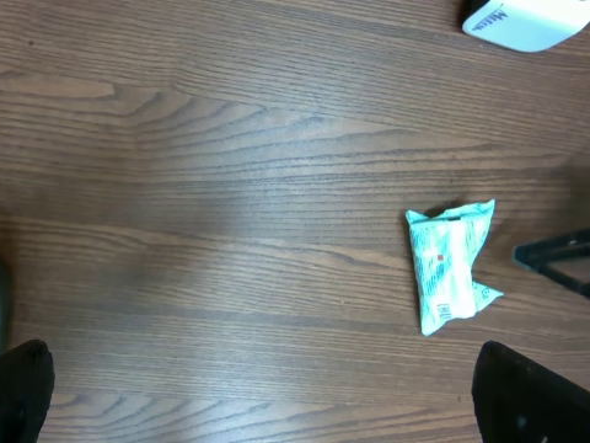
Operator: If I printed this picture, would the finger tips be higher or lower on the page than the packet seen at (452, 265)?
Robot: Lower
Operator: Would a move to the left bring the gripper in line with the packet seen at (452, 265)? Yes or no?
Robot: No
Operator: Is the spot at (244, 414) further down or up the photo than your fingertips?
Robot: Down
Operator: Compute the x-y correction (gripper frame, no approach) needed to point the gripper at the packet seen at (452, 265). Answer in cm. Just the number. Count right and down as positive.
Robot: [18.9, 13.4]
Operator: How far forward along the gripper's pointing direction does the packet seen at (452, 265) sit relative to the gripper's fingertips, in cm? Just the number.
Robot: 25.8
